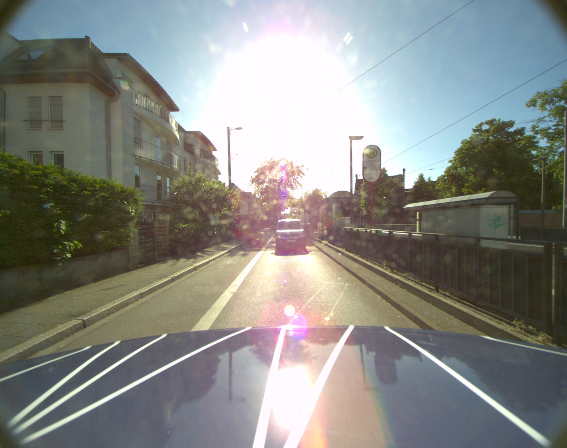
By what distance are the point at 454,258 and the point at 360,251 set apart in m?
3.74

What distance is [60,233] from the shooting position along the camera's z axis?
3.95 m

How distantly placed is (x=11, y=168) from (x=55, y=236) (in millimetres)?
1366

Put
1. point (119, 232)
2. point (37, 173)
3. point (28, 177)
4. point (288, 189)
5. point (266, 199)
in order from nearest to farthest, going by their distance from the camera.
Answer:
point (28, 177)
point (37, 173)
point (119, 232)
point (288, 189)
point (266, 199)

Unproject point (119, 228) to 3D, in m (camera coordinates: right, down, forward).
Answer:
(-4.65, 0.05, 5.62)

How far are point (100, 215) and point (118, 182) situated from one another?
804cm

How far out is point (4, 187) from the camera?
3290 millimetres

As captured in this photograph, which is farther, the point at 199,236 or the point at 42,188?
the point at 199,236

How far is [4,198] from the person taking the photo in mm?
3291

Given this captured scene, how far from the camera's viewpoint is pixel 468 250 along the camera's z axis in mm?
2713

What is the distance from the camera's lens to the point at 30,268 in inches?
146

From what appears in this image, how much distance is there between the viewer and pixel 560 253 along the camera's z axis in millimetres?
8445

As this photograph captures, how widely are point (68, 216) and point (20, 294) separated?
161cm

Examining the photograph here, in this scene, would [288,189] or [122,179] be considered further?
[288,189]

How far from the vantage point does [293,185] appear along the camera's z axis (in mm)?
49184

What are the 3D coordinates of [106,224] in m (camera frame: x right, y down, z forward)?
(-4.61, -0.05, 5.15)

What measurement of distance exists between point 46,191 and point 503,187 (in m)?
47.1

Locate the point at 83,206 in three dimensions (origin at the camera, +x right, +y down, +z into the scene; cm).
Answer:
(-461, -45, 455)

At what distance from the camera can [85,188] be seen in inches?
185

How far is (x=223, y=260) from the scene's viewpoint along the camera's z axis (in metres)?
9.63

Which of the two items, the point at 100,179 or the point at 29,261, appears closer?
the point at 29,261

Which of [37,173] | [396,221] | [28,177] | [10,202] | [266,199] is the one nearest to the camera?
[10,202]

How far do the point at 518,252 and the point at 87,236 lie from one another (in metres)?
17.2
